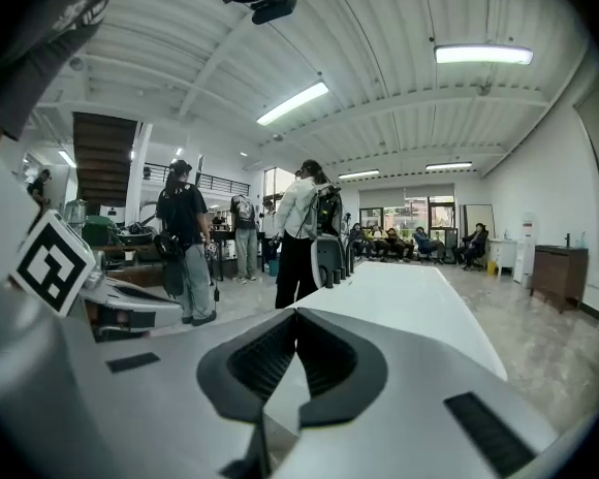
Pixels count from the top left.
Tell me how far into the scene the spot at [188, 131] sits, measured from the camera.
About 2.21 m

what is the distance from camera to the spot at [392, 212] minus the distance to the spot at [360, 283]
About 3.83 m

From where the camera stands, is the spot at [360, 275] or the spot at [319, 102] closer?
The spot at [360, 275]

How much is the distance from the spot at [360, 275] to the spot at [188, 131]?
About 3.66 m

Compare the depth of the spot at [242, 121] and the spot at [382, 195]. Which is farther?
The spot at [382, 195]

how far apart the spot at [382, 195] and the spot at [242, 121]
About 4.77 m

